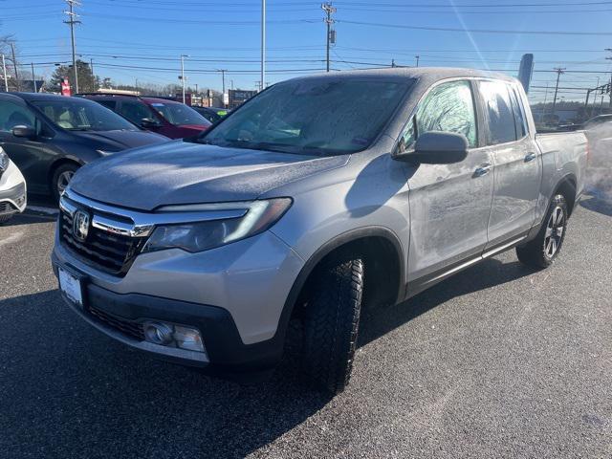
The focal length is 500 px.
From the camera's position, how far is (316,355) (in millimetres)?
2514

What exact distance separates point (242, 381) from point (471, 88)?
8.70 feet

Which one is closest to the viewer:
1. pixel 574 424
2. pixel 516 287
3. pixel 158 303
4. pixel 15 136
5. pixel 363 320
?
pixel 158 303

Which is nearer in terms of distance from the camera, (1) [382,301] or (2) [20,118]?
(1) [382,301]

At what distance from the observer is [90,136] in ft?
21.7

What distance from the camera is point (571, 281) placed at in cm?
473

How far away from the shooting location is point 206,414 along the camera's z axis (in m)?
2.60

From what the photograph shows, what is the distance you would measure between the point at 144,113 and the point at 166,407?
869 cm

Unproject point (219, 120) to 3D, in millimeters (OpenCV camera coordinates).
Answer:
(-681, -855, 3961)

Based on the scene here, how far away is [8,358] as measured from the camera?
9.95 ft

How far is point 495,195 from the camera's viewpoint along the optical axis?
3633 mm

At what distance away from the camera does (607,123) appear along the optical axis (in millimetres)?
16172

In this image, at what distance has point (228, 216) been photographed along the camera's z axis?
2.19m

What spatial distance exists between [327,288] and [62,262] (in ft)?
4.69

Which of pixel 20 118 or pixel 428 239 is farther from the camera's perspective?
pixel 20 118

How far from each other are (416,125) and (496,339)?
1616 millimetres

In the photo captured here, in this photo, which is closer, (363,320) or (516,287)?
(363,320)

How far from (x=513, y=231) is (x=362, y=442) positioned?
2.35 meters

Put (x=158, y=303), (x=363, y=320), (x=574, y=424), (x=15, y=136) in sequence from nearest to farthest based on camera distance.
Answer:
(x=158, y=303) < (x=574, y=424) < (x=363, y=320) < (x=15, y=136)

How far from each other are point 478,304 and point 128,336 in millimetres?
2849

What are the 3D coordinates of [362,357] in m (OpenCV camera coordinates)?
(0.36, 0.81, 3.21)

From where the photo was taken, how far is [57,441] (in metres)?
2.34

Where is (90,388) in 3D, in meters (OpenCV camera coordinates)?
(-1.18, 0.87, 2.76)
